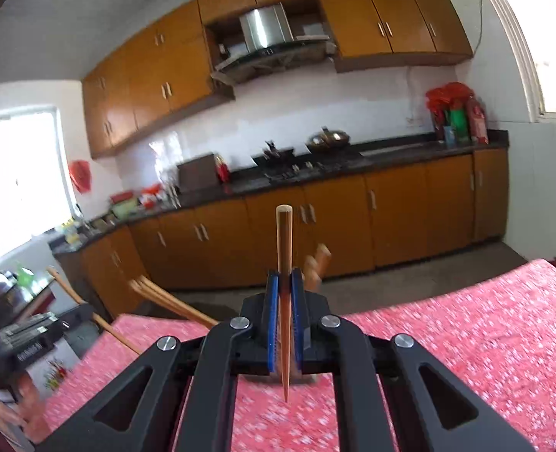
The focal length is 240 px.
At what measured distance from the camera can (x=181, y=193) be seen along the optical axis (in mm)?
2133

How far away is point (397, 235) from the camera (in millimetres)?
1417

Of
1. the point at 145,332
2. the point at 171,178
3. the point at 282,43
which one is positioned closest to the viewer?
the point at 145,332

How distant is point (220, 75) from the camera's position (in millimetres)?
1427

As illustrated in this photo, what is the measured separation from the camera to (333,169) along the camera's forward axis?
1.37 metres

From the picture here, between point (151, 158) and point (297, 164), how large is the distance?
63.45 inches

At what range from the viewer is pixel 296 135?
1846 millimetres

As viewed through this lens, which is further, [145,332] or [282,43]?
[282,43]

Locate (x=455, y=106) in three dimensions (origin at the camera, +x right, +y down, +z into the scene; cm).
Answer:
(135.5, -90.1, 125.4)

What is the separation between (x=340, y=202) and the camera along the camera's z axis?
1410 mm

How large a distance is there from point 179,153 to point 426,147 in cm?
216.4

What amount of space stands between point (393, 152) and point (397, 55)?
2.448ft

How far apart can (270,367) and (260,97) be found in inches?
80.96

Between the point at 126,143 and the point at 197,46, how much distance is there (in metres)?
1.20

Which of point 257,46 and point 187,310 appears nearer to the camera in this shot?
point 187,310

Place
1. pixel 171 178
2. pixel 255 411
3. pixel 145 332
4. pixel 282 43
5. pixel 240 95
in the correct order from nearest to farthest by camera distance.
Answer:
pixel 255 411, pixel 145 332, pixel 282 43, pixel 240 95, pixel 171 178

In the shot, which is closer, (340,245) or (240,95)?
(340,245)

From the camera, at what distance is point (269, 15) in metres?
1.24

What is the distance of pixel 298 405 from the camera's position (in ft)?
0.94

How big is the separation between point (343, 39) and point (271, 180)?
1.13 metres

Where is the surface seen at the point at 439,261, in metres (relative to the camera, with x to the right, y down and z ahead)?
(1.164, 0.268, 1.423)

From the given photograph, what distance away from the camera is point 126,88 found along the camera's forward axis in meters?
1.56

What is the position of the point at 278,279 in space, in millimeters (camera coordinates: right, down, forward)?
(0, 27, 117)
